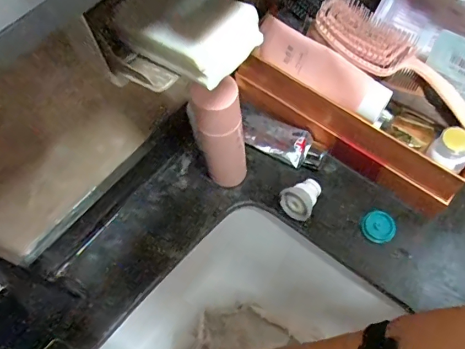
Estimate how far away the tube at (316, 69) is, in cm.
50.9
